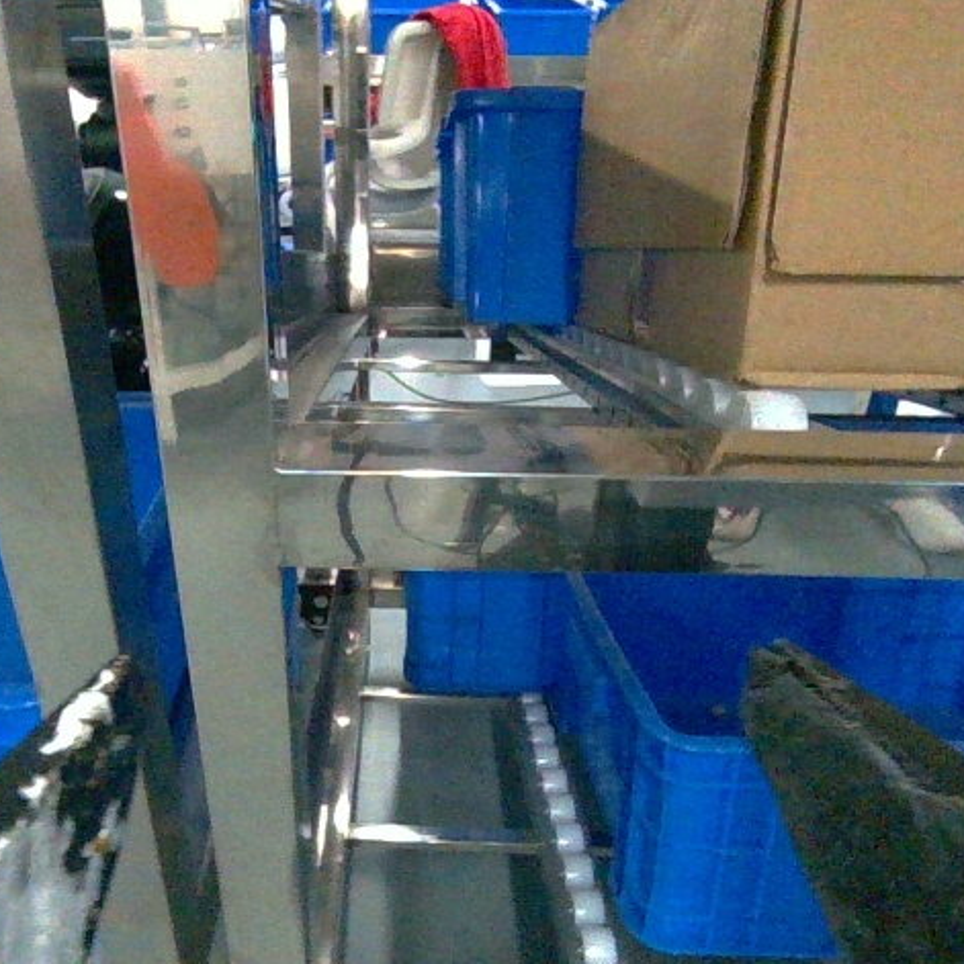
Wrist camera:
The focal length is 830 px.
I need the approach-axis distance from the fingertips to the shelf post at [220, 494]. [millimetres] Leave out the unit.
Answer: 153
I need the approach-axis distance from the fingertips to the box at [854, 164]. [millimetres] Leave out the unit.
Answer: 250
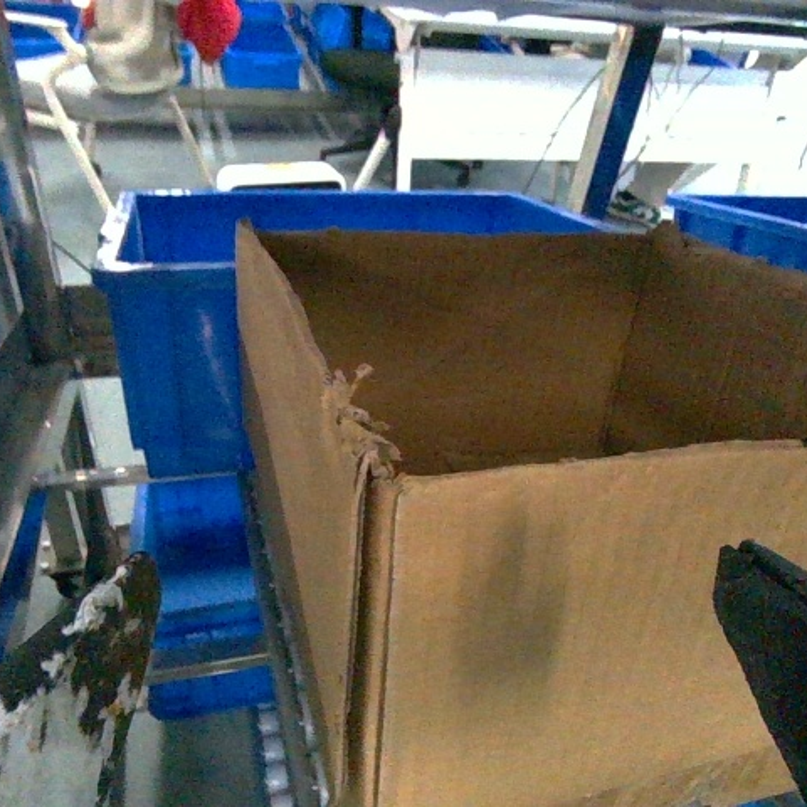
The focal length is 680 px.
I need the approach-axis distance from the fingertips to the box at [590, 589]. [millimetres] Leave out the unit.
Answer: 70
